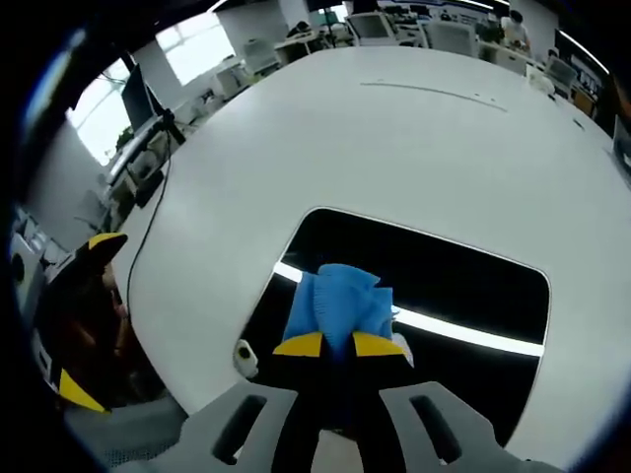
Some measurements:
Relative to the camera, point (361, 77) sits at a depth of 0.35 m.
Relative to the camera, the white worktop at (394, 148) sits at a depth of 0.21 m.
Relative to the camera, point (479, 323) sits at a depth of 0.11 m.
